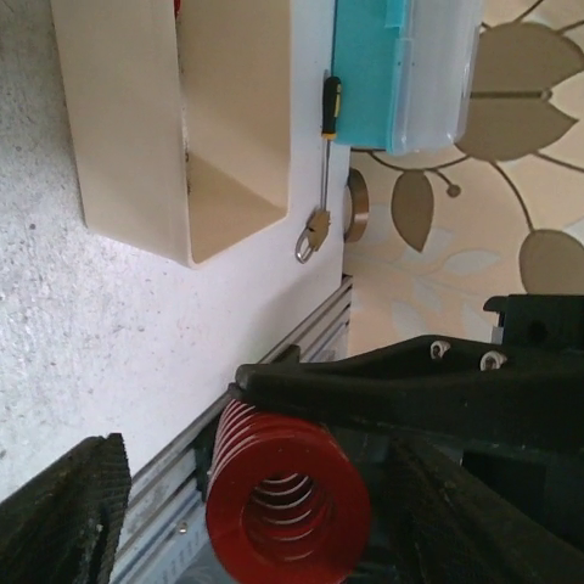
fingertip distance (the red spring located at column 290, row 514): 0.011m.
